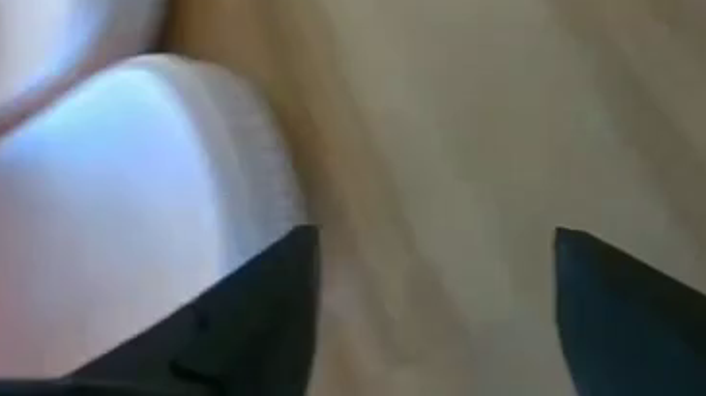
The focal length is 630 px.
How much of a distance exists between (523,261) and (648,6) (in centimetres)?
5.8

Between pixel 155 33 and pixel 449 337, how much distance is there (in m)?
0.122

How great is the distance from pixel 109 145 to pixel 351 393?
0.089 meters

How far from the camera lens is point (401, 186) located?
0.482 feet

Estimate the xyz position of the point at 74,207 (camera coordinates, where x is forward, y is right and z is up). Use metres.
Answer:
(0.175, -0.076, -0.002)

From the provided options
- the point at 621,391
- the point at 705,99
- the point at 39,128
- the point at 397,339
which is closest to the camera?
the point at 621,391

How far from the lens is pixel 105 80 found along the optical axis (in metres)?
0.166

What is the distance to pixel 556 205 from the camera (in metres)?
0.128

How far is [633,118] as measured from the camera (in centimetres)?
12.0

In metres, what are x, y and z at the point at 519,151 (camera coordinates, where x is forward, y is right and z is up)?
(0.132, 0.036, 0.010)

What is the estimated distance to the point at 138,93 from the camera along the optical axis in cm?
16.0

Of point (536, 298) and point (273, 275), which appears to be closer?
point (273, 275)

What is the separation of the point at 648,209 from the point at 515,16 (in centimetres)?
4.9

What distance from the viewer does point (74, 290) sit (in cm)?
17.7

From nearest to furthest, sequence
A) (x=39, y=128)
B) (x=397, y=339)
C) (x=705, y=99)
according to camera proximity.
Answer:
(x=705, y=99), (x=397, y=339), (x=39, y=128)

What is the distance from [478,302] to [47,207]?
0.123m

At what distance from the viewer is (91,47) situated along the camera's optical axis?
166 mm

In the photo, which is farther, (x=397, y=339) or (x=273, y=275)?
(x=397, y=339)

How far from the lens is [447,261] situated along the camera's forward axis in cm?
14.1

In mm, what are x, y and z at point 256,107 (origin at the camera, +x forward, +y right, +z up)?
(162, -25, 24)

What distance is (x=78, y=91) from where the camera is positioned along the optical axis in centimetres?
17.1

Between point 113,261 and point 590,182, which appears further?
point 113,261

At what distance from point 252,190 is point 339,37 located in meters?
0.044
